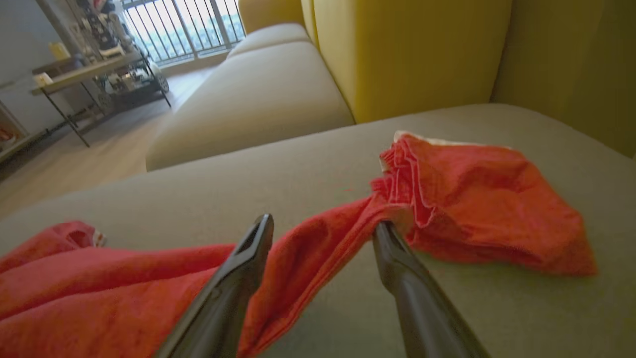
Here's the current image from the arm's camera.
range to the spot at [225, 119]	63.6 centimetres
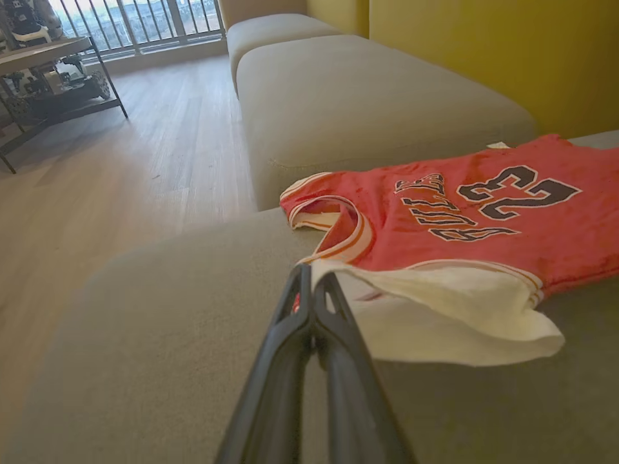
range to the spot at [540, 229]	24.8 centimetres
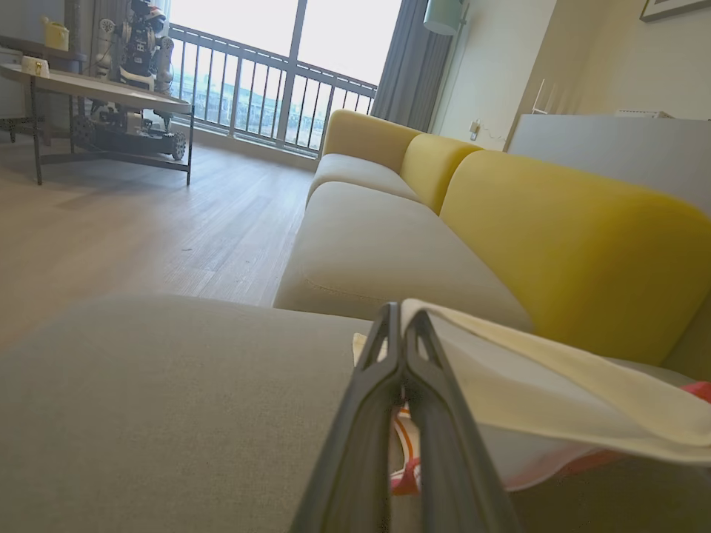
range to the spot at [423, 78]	351.8 centimetres
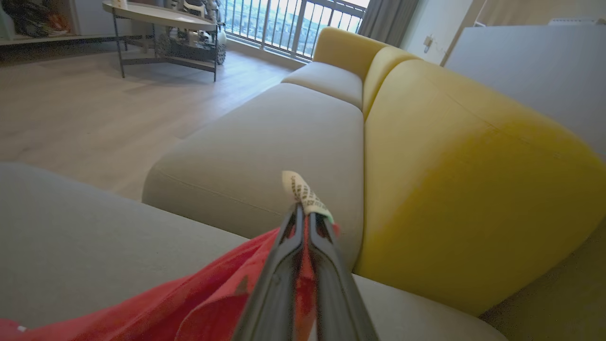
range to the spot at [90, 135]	111.9 centimetres
